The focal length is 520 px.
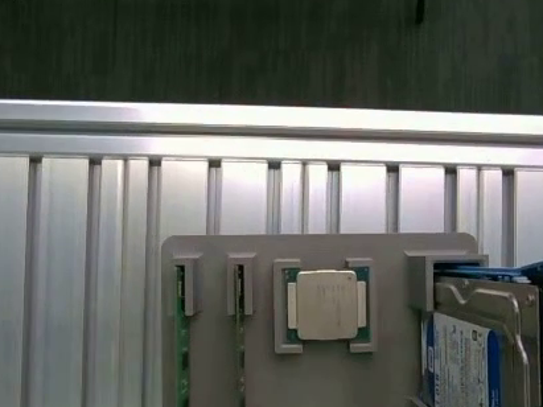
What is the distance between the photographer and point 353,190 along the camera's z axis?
350 mm

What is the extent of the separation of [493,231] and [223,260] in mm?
183

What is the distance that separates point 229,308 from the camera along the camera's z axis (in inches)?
12.28

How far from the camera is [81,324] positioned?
341 millimetres

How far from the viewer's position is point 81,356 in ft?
1.111

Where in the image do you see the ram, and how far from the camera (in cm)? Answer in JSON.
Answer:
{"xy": [243, 362], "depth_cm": 32.6}

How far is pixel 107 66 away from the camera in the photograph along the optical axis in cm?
121.8

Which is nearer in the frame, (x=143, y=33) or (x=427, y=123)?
(x=427, y=123)

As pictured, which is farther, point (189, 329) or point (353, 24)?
point (353, 24)

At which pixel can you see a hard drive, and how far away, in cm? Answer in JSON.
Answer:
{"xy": [473, 374], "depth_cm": 24.2}

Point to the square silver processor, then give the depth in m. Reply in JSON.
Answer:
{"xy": [324, 307], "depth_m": 0.321}

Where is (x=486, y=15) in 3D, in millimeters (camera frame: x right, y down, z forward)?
(516, -449, 1256)

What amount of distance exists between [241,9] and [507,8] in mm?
638

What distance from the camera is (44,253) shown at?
0.346 metres

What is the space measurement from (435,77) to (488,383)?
43.87 inches

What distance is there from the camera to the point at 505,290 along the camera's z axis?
21.4 centimetres

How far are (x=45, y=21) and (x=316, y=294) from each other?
1158 mm

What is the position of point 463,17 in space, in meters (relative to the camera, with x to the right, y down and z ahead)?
(0.457, -0.441, 1.253)

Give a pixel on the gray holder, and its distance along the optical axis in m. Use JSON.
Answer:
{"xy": [321, 382], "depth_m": 0.328}

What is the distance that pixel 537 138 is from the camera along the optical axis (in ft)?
1.169

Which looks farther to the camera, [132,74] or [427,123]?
[132,74]
